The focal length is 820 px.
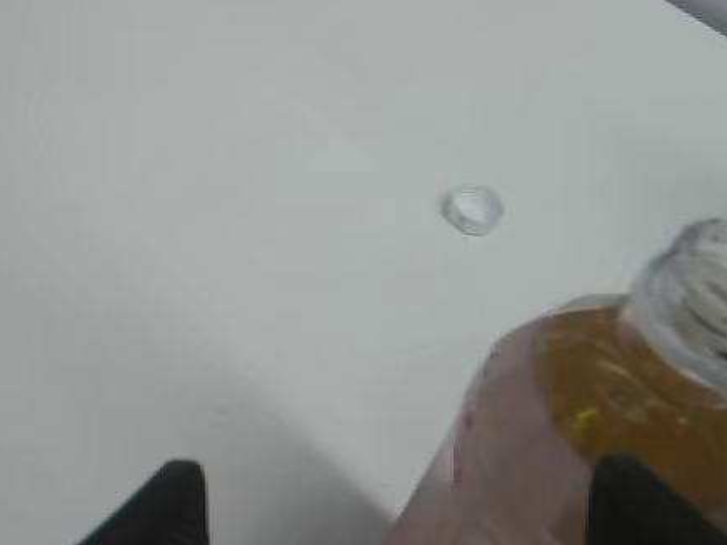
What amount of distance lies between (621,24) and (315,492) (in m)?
0.463

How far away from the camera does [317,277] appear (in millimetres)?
402

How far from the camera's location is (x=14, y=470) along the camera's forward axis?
12.19 inches

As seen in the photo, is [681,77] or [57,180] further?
[681,77]

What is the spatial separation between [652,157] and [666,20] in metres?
0.182

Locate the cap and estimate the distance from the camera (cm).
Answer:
(472, 209), 45.6 cm

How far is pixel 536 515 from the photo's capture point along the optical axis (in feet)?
0.557

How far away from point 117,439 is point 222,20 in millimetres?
299

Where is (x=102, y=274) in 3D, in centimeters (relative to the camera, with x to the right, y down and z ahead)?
(-11.8, 0.1, 37.6)

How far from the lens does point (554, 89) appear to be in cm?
55.2

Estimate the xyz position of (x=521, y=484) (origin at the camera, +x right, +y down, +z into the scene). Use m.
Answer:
(0.033, 0.044, 0.170)

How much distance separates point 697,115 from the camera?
0.571 metres

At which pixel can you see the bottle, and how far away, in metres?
(551,454), 0.165 metres

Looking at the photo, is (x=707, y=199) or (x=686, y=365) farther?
(x=707, y=199)

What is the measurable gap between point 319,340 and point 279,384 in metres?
0.031

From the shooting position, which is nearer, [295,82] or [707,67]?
[295,82]

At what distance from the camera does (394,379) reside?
372mm

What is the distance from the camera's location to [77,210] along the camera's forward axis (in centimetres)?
39.7

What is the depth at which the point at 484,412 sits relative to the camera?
0.179m
